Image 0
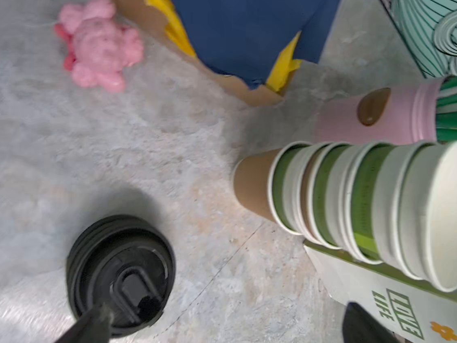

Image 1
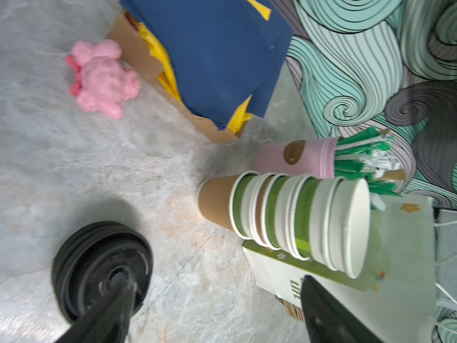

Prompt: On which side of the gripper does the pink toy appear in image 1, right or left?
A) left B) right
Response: A) left

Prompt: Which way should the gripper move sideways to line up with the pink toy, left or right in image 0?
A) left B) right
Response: A) left

